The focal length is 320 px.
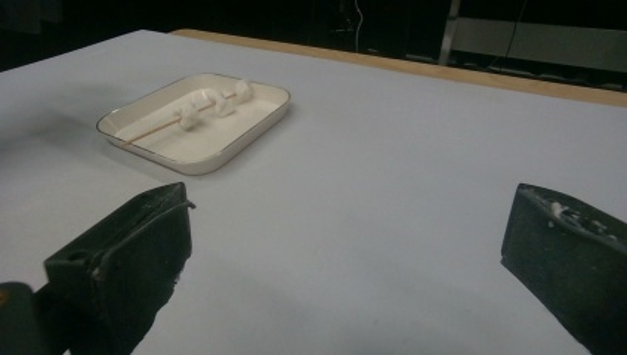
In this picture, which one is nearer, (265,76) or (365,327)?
(365,327)

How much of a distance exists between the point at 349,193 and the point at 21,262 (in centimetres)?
22.1

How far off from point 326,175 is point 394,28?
1.65 m

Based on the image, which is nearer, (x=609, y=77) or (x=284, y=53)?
(x=284, y=53)

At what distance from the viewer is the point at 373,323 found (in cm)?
16.5

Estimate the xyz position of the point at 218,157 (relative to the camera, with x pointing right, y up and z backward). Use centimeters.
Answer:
(-7.7, 1.6, -26.0)

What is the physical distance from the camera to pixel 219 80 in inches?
15.13

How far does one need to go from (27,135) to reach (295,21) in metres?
1.41

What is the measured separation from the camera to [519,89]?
1.277 feet

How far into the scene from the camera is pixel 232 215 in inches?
9.03

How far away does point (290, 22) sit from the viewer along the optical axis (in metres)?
1.53

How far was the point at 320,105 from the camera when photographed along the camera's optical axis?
353mm

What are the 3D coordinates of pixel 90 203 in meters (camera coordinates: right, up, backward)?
(-0.170, -0.020, -0.244)

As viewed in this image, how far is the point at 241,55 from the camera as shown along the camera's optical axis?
49.4 cm

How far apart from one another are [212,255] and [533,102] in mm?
347

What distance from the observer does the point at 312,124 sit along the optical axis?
32.2 centimetres

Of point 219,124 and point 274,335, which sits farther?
point 219,124
